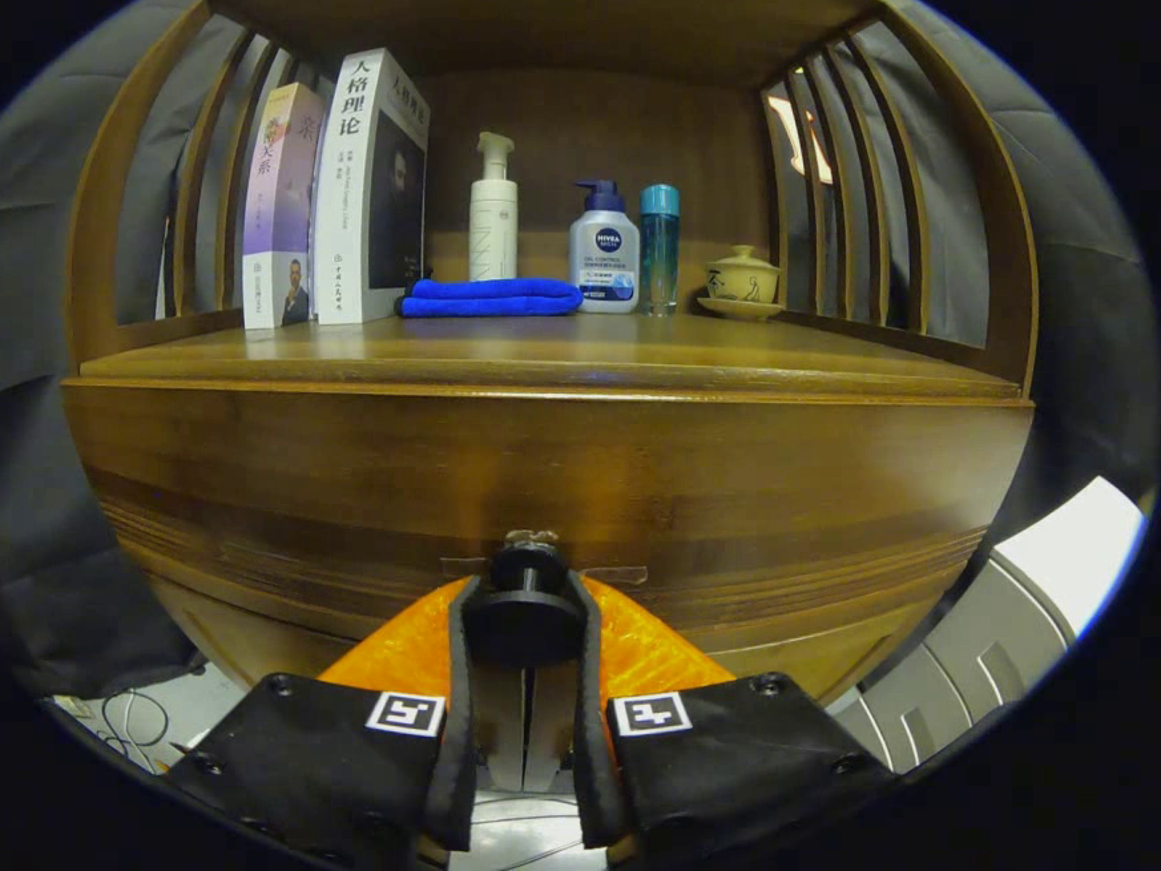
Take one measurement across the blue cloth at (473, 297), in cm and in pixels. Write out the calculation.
Actual size ≈ 13.1 cm
Opposite edges: (403, 298), (580, 296)
Apparent size = √((580 − 403)² + (298 − 296)²) = 177 px
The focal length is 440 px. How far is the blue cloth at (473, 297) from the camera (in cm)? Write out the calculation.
Depth = focal length × actual size ÷ apparent size = 440 × 13.1 ÷ 177 = 32.6 cm
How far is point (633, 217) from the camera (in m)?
0.421
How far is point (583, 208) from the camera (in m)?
0.422
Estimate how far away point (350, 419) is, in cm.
14.1
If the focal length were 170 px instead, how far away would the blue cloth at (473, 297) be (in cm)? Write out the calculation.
Depth = focal length × actual size ÷ apparent size = 170 × 13.1 ÷ 177 = 12.6 cm
